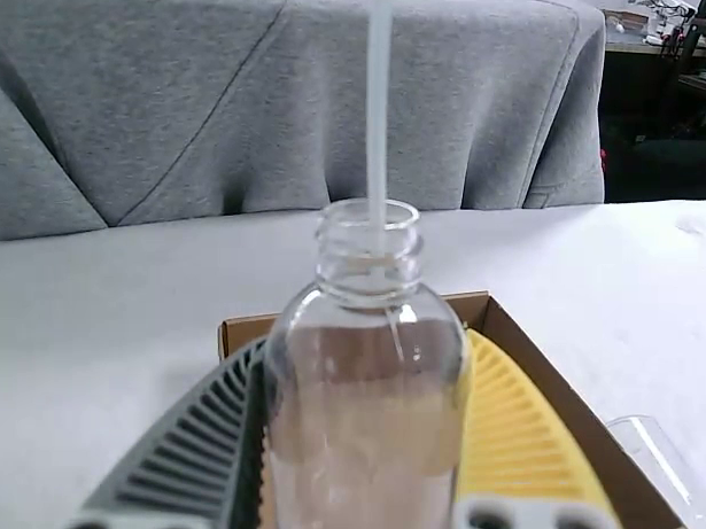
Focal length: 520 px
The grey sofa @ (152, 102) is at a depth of 37.6cm.
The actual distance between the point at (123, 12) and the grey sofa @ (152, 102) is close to 6.0cm.
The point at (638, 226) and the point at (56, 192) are 52.1cm apart.
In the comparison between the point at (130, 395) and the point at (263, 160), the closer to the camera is the point at (130, 395).
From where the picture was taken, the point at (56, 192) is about 40.2cm away.
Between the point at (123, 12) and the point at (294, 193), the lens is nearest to the point at (123, 12).
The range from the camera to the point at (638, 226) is 51.1cm.
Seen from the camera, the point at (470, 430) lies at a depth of 9.6cm.
